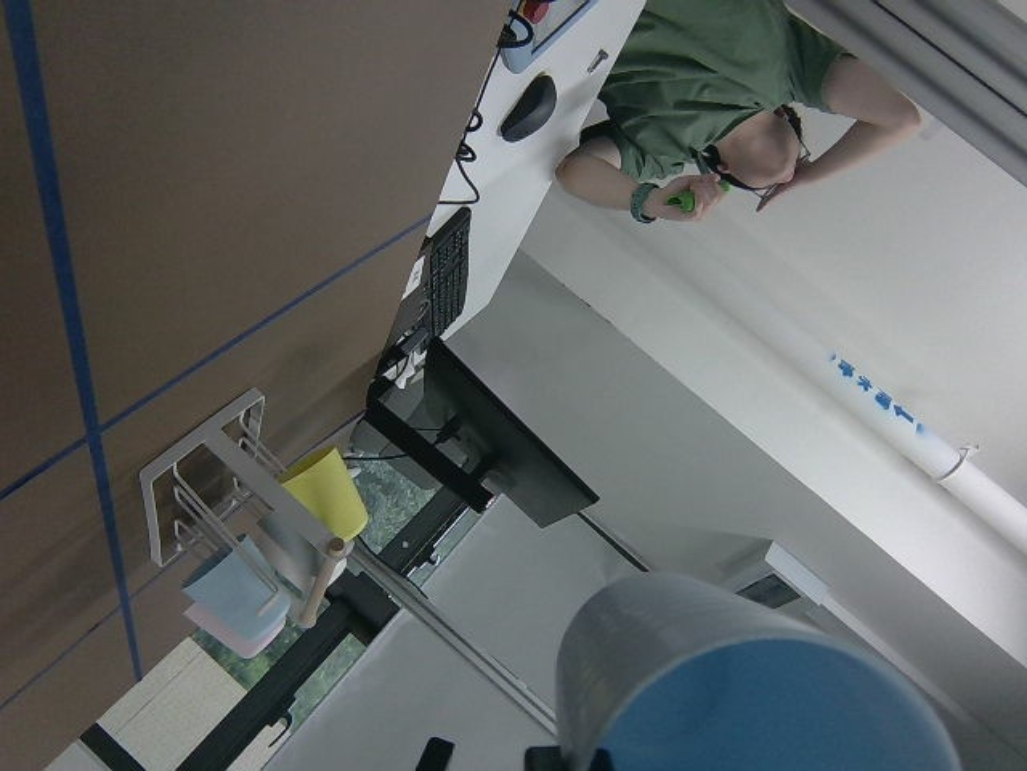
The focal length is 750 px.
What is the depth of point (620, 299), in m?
2.464
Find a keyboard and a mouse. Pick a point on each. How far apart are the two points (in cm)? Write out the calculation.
Keyboard: at (446, 248), depth ≈ 120.5 cm
Mouse: at (530, 113), depth ≈ 106.6 cm
Difference across the image ≈ 21.2 cm
Depth difference = 120.5 - 106.6 = 13.9 cm
Distance = √(difference across the image² + depth difference²) = √(21.2² + 13.9²) = 25.4 cm
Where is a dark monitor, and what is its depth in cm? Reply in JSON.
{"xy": [504, 453], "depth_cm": 114.2}
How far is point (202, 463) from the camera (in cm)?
73.8
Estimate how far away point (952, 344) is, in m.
2.525
